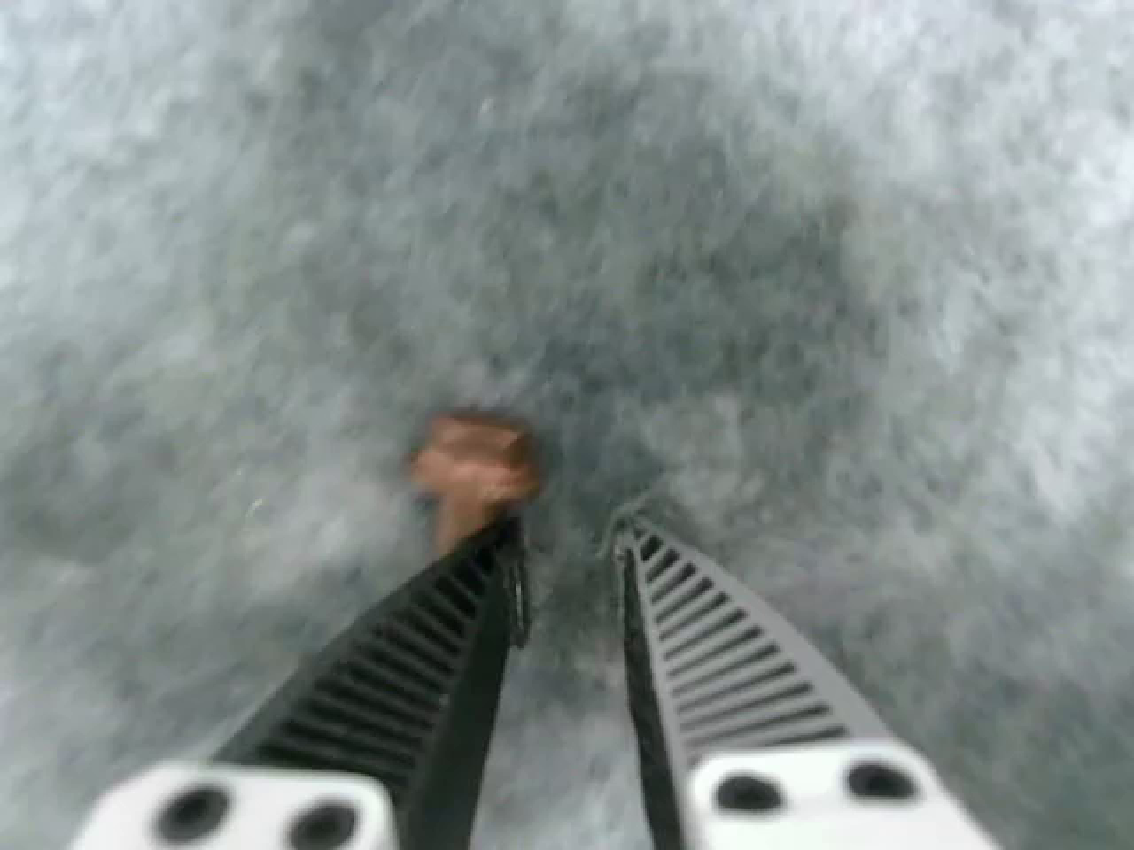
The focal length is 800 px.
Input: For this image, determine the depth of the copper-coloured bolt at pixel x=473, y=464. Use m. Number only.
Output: 0.110
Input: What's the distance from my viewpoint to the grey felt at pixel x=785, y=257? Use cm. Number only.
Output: 11.1
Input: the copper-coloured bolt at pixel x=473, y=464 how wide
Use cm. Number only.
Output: 1.6
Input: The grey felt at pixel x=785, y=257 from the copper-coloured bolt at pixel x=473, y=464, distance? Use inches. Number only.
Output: 2.0
